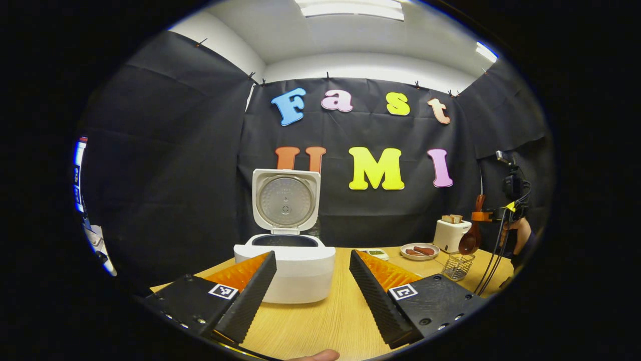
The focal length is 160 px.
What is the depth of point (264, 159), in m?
0.941
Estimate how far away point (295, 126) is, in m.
0.971
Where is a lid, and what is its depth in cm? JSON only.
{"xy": [286, 188], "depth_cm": 51.3}
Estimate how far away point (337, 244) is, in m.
0.846
